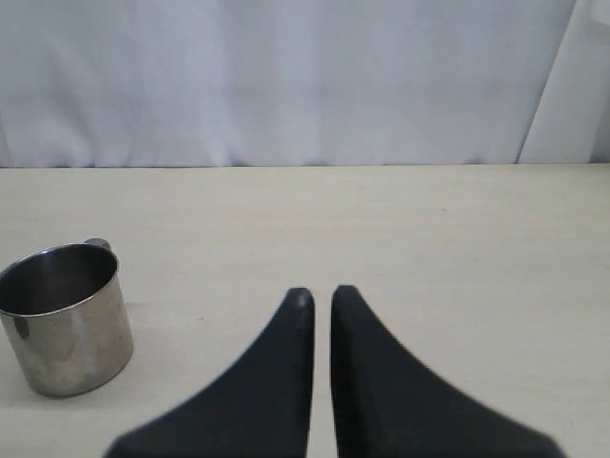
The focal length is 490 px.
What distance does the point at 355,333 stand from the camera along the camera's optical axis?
9.2 cm

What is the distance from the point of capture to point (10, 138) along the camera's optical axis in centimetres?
68.4

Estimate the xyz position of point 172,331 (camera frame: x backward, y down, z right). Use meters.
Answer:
(-0.411, 0.085, -0.110)

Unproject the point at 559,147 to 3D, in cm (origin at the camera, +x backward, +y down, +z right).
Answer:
(-70.5, -11.7, 36.7)

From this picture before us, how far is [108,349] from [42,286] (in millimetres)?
76

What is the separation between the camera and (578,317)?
0.43 metres

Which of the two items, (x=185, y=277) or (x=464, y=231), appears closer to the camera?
(x=185, y=277)

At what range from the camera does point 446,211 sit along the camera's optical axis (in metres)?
0.59

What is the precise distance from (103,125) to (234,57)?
0.682 feet

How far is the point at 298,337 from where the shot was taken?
0.09 meters

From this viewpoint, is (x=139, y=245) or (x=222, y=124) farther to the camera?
(x=222, y=124)

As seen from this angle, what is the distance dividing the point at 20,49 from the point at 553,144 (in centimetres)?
73.1

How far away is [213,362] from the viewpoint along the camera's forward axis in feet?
1.25

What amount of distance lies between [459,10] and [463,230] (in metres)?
0.28

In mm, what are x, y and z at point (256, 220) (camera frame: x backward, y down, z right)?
(-573, -11, -57)

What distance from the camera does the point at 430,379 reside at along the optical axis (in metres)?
0.08

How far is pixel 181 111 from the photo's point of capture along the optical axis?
26.09 inches

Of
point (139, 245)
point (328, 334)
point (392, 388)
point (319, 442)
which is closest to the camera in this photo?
point (392, 388)

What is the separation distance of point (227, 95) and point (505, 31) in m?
0.37

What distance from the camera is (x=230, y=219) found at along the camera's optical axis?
1.889 ft

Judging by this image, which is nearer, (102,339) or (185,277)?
(102,339)

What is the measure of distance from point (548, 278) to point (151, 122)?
20.64 inches

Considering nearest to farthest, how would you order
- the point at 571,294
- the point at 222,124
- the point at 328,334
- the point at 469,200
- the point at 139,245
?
the point at 328,334, the point at 571,294, the point at 139,245, the point at 469,200, the point at 222,124
